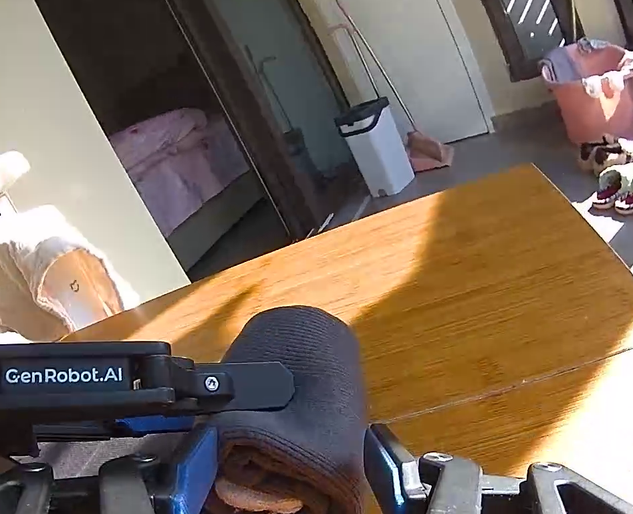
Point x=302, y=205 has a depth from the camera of 192 cm.
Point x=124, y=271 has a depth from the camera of 101 cm.
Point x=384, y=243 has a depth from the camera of 40 cm.
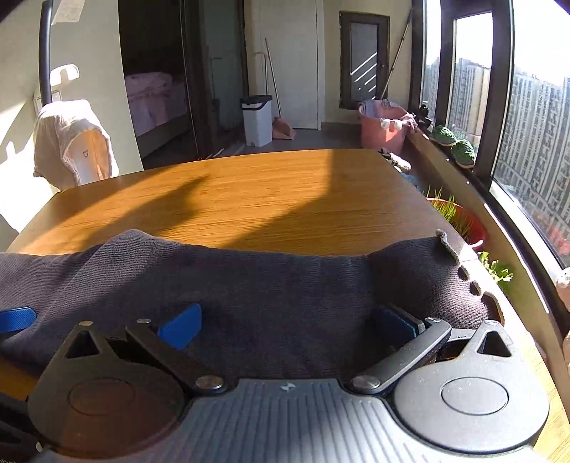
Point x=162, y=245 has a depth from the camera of 21 cm.
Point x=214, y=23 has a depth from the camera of 152 cm.
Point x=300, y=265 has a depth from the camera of 19 cm.
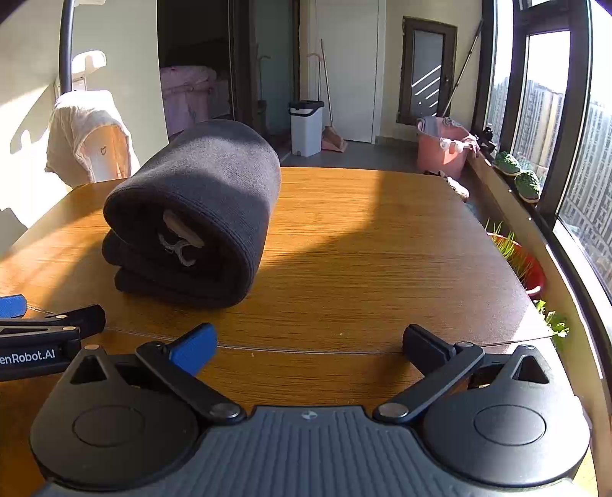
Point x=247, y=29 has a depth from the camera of 119 cm.
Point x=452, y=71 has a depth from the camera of 171 cm.
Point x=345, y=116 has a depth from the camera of 215 cm.
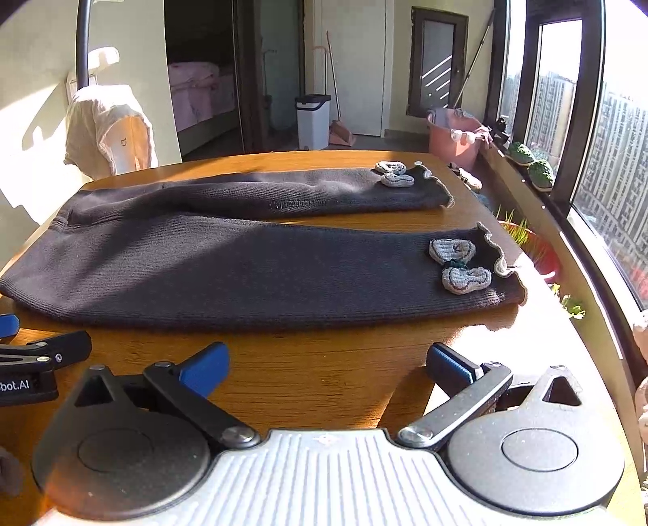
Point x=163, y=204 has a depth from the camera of 25 cm.
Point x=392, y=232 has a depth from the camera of 25 cm.
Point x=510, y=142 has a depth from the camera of 154 cm.
